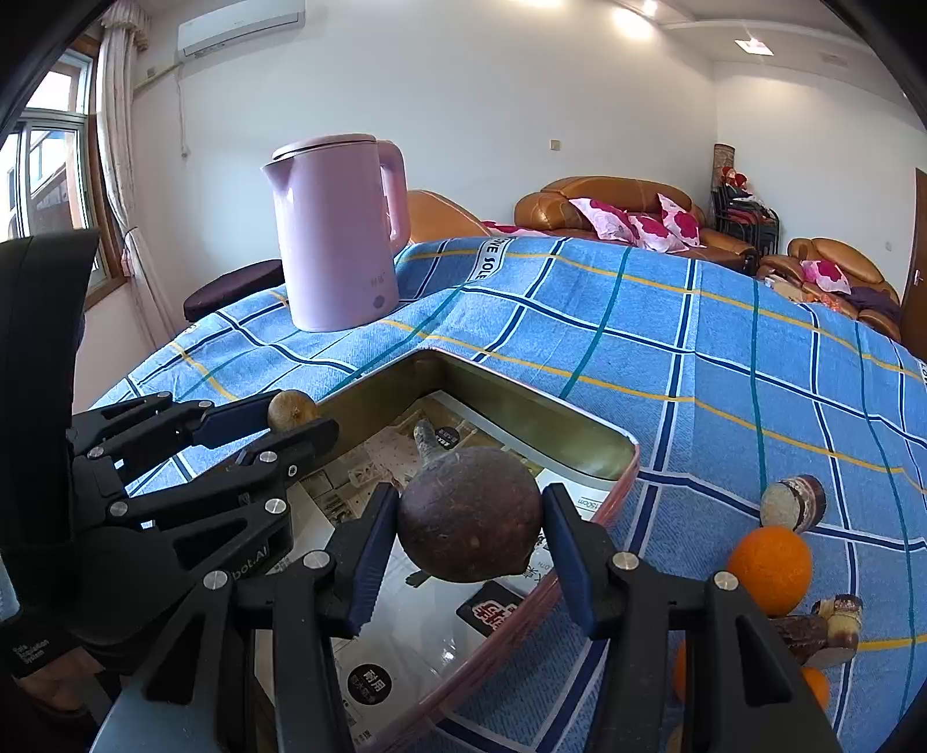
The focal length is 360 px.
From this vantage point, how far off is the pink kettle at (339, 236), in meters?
About 0.322 meters.
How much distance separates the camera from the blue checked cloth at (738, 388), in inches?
Somewhere near 9.2 inches.
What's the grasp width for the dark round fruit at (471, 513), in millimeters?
Best guess: 44 millimeters.
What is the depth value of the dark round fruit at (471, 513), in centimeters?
Estimated at 9.7 centimeters.
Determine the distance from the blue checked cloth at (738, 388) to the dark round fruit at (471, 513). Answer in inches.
Around 10.5 inches.
